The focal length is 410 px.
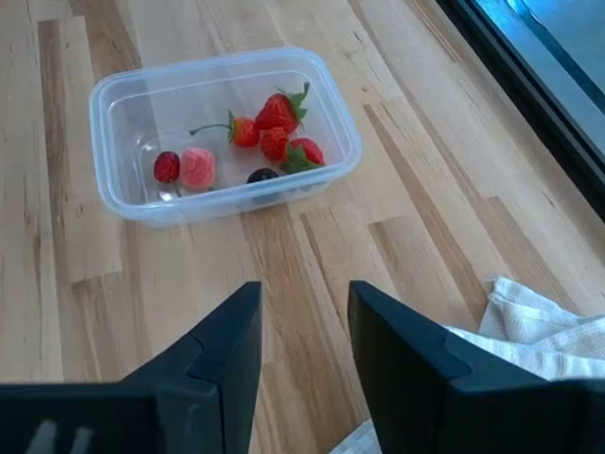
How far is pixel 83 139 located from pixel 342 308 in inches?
9.47

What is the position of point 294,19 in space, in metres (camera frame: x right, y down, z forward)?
(-0.009, -0.211, 0.418)

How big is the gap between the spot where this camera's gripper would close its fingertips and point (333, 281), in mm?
182

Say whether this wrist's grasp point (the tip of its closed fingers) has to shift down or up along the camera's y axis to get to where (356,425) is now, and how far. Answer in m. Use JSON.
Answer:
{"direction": "down", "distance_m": 0.100}

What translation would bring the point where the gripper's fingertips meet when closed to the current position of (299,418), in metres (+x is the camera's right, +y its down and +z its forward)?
(-0.004, 0.095, 0.135)

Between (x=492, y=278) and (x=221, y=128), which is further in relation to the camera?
(x=221, y=128)

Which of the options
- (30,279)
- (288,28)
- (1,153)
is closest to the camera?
(30,279)

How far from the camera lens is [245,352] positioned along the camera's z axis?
0.074 metres

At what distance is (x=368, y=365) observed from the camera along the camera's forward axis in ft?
0.296

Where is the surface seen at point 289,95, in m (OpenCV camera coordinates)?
(-0.012, -0.111, 0.344)

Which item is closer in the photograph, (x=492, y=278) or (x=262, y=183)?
(x=262, y=183)

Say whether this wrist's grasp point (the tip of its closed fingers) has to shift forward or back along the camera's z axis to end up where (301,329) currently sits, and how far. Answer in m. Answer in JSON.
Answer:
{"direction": "forward", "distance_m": 0.161}

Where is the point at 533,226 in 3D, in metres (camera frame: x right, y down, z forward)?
(0.182, 0.000, 0.338)

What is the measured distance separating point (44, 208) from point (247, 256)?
15.2cm

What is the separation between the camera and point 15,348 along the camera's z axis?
0.775 ft

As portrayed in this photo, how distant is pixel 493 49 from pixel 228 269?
34.8 centimetres

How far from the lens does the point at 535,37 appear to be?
54.31 inches

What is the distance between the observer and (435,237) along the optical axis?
0.319 metres

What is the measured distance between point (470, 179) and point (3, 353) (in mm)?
362

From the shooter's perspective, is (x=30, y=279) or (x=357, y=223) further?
(x=357, y=223)

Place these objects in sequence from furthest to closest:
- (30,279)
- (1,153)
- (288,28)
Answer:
(288,28) → (1,153) → (30,279)

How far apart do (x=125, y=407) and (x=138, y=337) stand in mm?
241

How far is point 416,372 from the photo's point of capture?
0.068 metres

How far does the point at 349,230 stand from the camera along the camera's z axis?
1.021 feet

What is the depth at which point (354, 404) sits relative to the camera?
9.99 inches

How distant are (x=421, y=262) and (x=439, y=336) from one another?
241 millimetres

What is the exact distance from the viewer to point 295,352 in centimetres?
26.3
